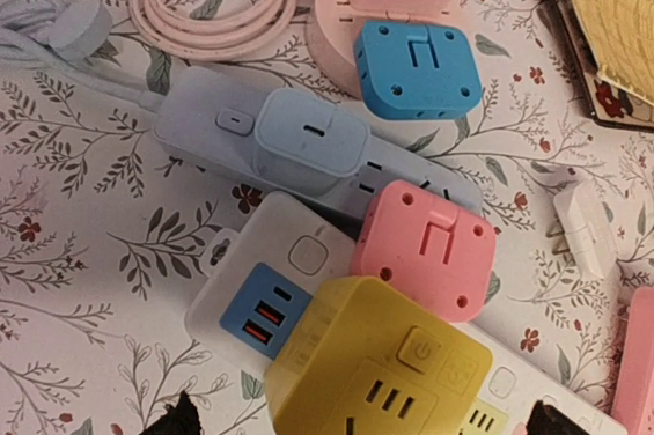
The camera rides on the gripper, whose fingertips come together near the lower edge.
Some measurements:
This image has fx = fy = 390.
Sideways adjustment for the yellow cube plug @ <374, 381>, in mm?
right by 3
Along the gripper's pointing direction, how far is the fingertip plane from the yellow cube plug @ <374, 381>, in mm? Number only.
23
